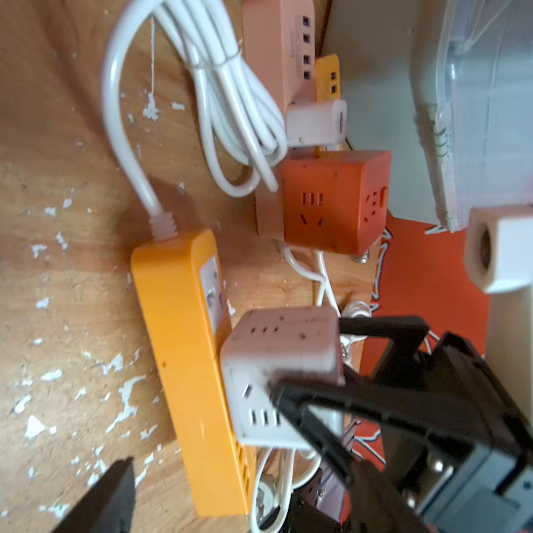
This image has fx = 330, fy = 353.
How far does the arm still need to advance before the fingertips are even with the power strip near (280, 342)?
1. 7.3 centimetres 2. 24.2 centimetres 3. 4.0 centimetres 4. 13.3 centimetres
1. 7.3 centimetres
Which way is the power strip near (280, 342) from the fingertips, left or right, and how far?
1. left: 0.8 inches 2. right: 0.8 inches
2. right: 0.8 inches
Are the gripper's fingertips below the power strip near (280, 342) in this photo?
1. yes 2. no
1. yes
